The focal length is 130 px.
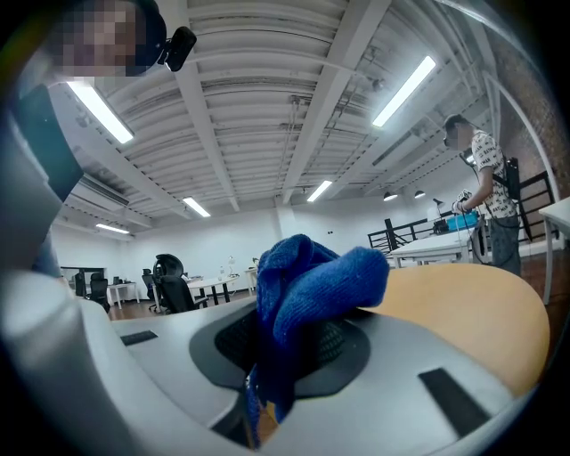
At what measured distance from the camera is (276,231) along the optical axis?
13.111ft

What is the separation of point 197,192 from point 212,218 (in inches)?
36.29

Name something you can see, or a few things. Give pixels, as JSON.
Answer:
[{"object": "blue cloth", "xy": [307, 289]}]

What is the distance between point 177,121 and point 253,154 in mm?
1393

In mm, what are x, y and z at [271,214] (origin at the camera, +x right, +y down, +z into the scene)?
(-398, -384, 4075)

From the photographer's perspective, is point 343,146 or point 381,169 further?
point 381,169

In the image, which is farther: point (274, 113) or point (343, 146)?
point (343, 146)

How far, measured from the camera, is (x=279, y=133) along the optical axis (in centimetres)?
196.9

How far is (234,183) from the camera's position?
314.1cm

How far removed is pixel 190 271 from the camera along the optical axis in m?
3.334

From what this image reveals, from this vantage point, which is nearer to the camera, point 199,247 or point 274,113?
point 274,113

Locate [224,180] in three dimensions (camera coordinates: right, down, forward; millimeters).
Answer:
(-1242, -973, 2601)

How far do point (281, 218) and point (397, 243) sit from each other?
3.368 metres

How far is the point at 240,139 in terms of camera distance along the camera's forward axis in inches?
75.28

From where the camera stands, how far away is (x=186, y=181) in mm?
2539

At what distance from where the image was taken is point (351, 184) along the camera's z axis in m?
4.145

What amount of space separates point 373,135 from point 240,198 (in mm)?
3665

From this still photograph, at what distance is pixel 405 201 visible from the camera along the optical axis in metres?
4.137
